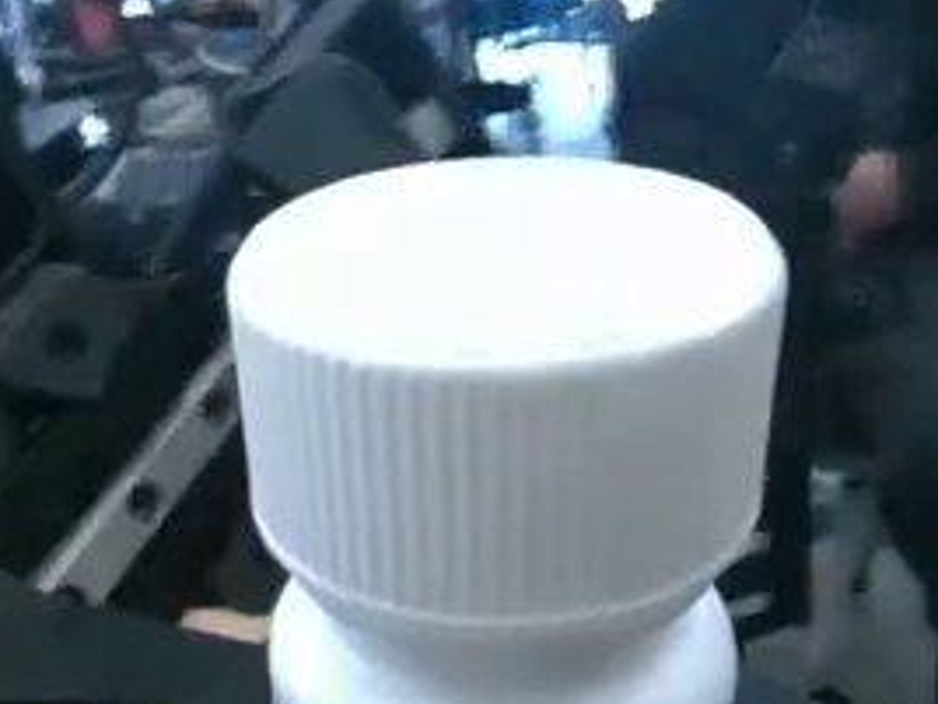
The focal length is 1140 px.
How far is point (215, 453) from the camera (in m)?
0.20
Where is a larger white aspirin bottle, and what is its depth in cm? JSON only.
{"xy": [505, 316], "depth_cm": 6.1}
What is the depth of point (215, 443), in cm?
20.5
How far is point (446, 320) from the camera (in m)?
0.06
